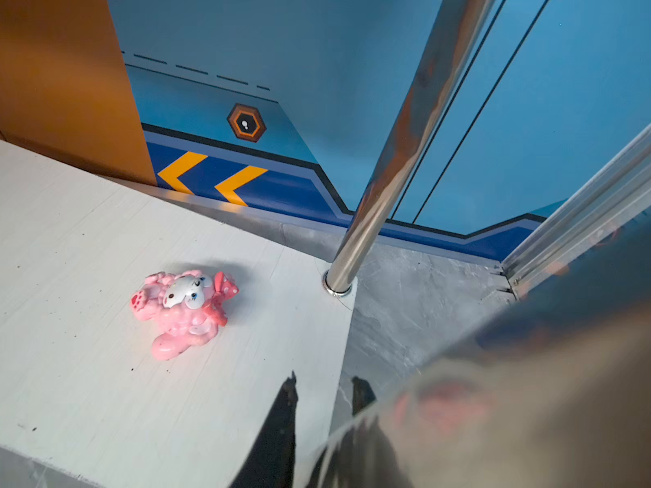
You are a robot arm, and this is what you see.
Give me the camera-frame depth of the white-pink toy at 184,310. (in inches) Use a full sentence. From the lens, the white-pink toy at 184,310 is about 7.2 inches away.
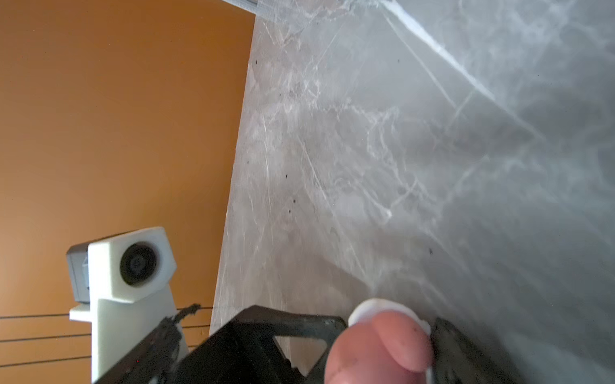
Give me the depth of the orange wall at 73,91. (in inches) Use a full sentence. From the lens, the orange wall at 73,91 is about 17.9 inches away.
